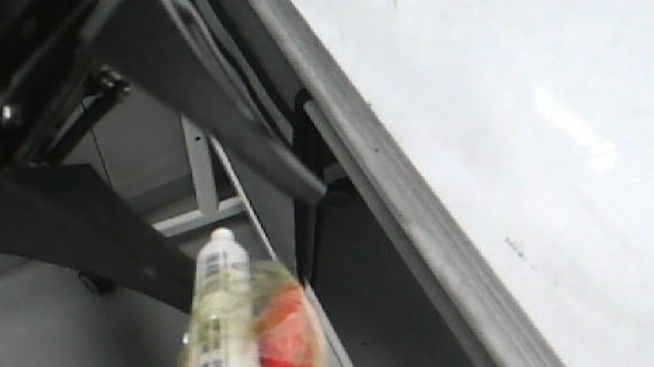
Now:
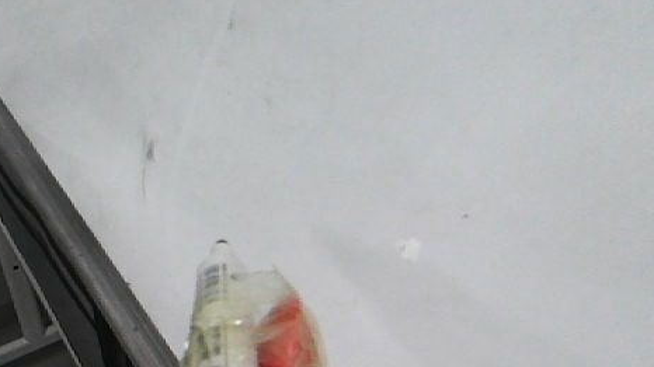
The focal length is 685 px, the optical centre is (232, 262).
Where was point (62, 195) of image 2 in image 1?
[297, 17]
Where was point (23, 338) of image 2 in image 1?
[198, 210]
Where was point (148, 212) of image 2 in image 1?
[398, 26]
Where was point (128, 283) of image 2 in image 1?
[369, 104]
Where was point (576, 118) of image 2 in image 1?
out of view
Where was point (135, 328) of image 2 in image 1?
[375, 149]
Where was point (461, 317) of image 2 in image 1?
out of view
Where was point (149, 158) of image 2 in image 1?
out of view
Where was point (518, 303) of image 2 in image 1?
out of view
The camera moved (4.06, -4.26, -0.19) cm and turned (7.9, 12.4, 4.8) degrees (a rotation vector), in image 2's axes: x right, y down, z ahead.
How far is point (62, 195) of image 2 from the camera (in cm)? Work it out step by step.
In image 1: (297, 17)
Lens distortion: small
With the camera's turn undone = (297, 17) rotated by (-7.9, -12.4, -4.8) degrees = (132, 120)
Parallax in y = 120 - 195 = -75 px
Pixels from centre = 120 - 262 = -142 px
Depth = (focal length * move down - pixels from centre * move ahead) / parallax = (685 * (-4.26) - (-142) * (-0.19)) / (-75) = (-2918.1 - 26.98) / (-75) = -2945.08 / (-75) = 39.3 cm
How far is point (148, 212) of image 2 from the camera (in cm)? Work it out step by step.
In image 1: (398, 26)
Lens distortion: small
With the camera's turn undone = (398, 26) rotated by (-7.9, -12.4, -4.8) degrees = (228, 126)
Parallax in y = 126 - 212 = -86 px
Pixels from centre = 126 - 262 = -136 px
Depth = (focal length * move down - pixels from centre * move ahead) / parallax = (685 * (-4.26) - (-136) * (-0.19)) / (-86) = (-2918.1 - 25.84) / (-86) = -2943.94 / (-86) = 34.2 cm
